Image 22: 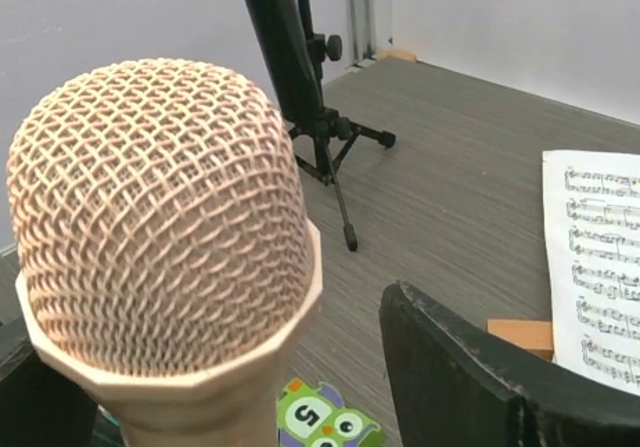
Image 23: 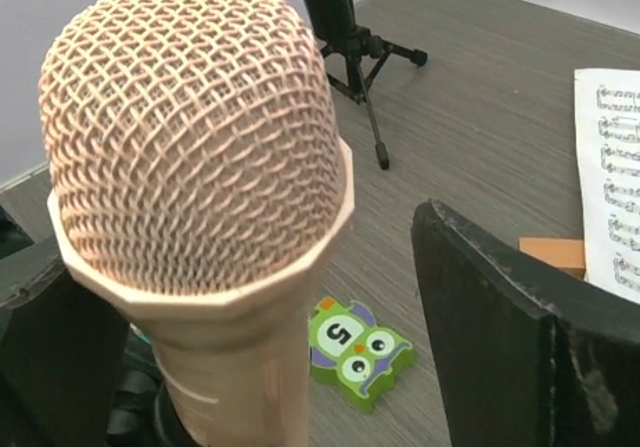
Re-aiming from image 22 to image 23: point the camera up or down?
down

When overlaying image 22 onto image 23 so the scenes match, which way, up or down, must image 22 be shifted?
up

